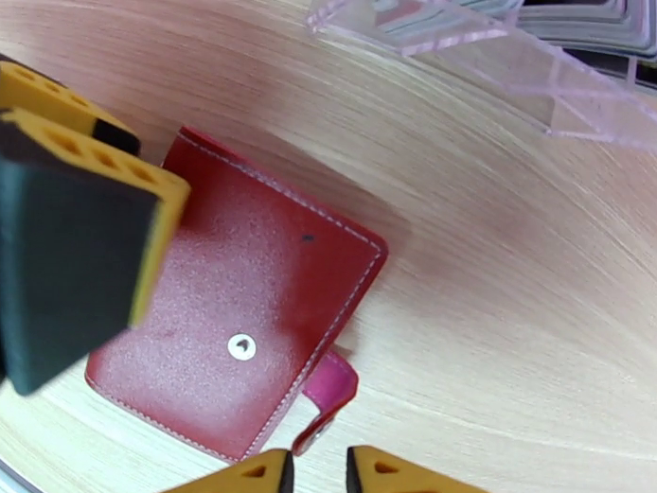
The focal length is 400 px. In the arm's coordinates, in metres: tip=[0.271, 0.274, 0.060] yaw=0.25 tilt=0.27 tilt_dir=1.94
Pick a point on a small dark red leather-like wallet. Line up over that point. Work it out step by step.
Small dark red leather-like wallet: pixel (269, 272)
Where the gripper would land: (326, 379)
Error right in the picture ≈ -0.018 m
Error up in the picture ≈ 0.040 m
Picture right, in the arm's axes = (cos(yaw), sin(yaw)) = (cos(0.25), sin(0.25)) = (0.969, 0.247)
Picture up, in the arm's axes = (-sin(yaw), cos(yaw)) = (-0.247, 0.969)
Move = error right × picture right + error up × picture up = -0.018 × (0.969, 0.247) + 0.040 × (-0.247, 0.969) = (-0.027, 0.034) m
New position = tip + move = (0.271, 0.274) + (-0.027, 0.034) = (0.244, 0.308) m
Length of the move = √((-0.027)² + 0.034²) = 0.043 m
Lined up before moving (within 0.02 m)? 0.043 ≥ 0.02, so no
